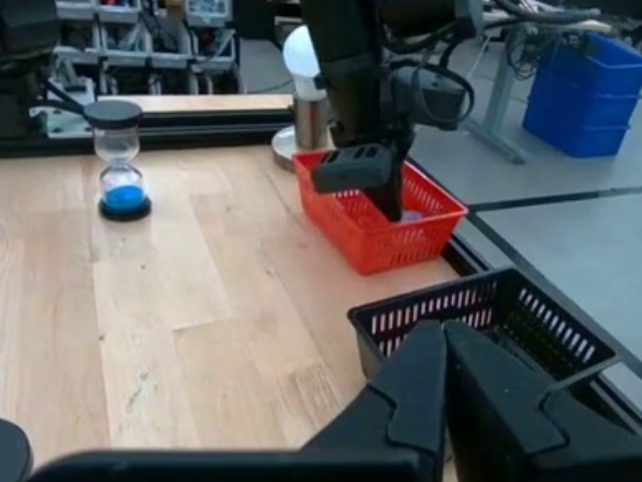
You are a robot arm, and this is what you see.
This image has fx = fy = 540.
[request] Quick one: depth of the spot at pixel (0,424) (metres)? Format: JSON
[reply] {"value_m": 0.212}
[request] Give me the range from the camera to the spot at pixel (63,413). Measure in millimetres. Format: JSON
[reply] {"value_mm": 335}
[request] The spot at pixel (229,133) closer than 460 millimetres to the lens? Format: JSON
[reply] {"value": false}
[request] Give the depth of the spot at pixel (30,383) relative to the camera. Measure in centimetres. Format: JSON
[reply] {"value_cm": 35.3}
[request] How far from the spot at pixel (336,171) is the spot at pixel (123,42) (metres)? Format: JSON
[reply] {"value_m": 1.948}
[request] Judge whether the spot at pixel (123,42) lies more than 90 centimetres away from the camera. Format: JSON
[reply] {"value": true}
